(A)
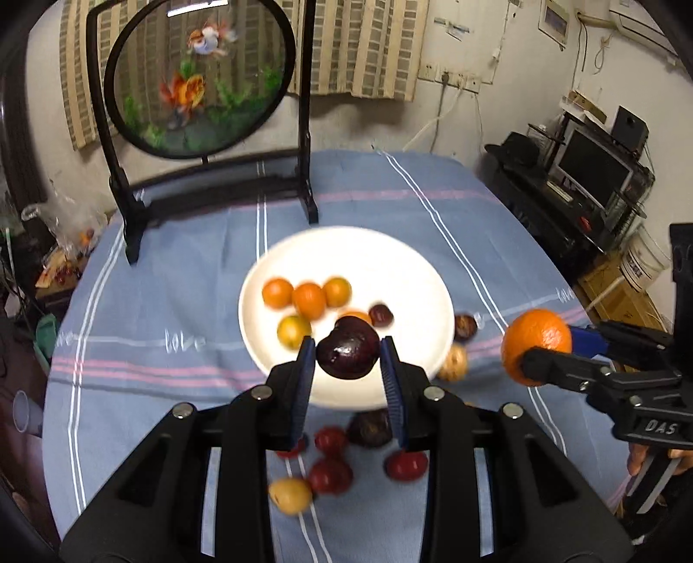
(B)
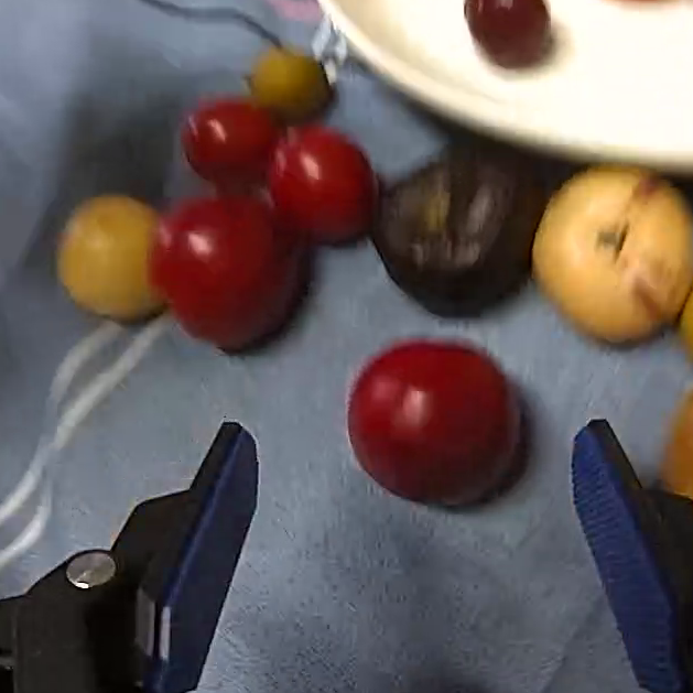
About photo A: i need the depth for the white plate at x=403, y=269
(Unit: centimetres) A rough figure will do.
37
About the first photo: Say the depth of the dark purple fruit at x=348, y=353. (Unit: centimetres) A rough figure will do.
11
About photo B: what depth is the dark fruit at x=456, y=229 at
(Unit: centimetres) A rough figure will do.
17
